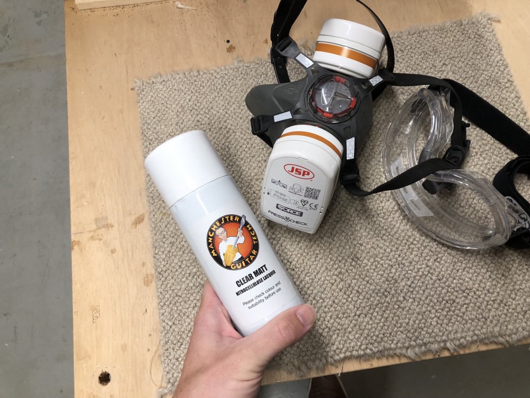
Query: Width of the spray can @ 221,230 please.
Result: 6.4 cm.
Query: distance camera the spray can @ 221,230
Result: 46.7 cm.
